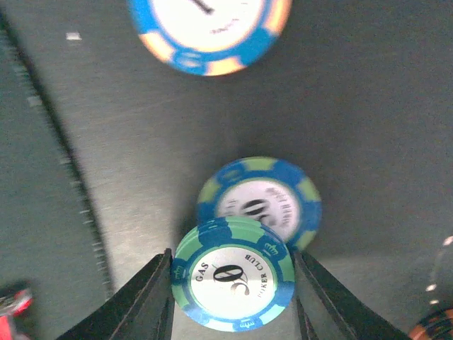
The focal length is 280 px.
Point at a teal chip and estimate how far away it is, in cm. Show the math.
Pixel: (233, 283)
Opposite edges: (171, 274), (294, 274)
Size in pixels = 294 - 171 = 123 px
Real size ~ 3.9 cm
Distance = focal length * real size / size in pixels = 280 * 3.9 / 123 = 8.9 cm
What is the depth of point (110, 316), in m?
0.06
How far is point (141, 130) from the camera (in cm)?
8.7
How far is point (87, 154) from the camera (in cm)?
9.1
